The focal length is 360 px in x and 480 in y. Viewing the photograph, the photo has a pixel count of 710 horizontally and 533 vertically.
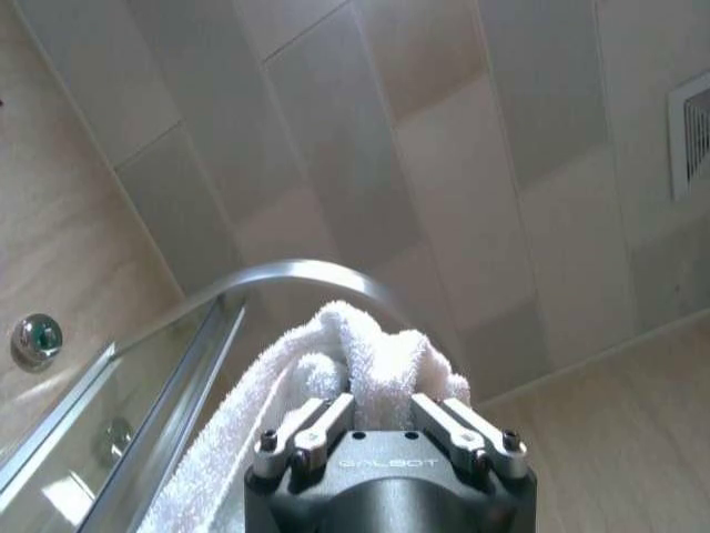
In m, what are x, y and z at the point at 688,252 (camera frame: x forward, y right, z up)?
(1.175, 1.089, 0.046)

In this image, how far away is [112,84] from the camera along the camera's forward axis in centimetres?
111.1

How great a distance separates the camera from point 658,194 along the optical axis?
1.12 m

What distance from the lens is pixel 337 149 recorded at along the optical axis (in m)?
1.14

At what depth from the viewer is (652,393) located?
3.723ft

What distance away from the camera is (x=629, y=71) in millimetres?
1020

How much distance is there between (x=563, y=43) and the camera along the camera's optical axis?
1.01 m

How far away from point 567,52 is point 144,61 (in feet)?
4.06

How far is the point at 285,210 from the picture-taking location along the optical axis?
3.966ft

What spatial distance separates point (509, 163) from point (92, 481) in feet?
4.18

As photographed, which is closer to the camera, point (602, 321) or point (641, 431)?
point (641, 431)

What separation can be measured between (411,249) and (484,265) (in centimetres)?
25.4

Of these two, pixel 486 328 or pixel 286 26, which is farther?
pixel 486 328

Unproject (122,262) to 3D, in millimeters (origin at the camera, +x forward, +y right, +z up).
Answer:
(1141, -741, 21)

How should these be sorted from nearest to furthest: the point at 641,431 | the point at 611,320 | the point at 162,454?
the point at 162,454 → the point at 641,431 → the point at 611,320

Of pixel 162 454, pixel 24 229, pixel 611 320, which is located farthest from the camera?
pixel 611 320

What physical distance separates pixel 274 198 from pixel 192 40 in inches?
16.28

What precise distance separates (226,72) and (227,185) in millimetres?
262

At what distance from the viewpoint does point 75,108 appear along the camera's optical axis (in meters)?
1.13

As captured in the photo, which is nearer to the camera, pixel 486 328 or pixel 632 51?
pixel 632 51

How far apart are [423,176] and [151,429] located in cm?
88.9

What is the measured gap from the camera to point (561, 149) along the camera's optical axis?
109.7 centimetres

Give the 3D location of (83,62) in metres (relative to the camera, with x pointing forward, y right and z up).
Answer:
(1.097, -0.831, 0.476)
